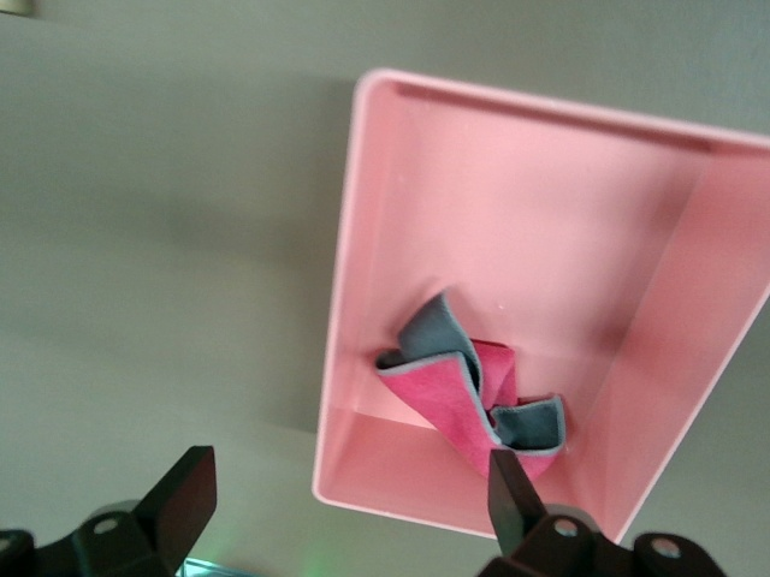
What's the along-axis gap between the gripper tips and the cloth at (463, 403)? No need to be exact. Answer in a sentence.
Looking down the gripper's axis, the fingertips are behind the cloth at (463, 403) by 21 centimetres.
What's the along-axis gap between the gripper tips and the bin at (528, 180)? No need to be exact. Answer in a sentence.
Looking down the gripper's axis, the fingertips are behind the bin at (528, 180) by 19 centimetres.
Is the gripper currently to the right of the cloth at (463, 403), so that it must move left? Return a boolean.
false
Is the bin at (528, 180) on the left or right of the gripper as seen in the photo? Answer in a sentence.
Relative to the gripper, the bin at (528, 180) is on the right.
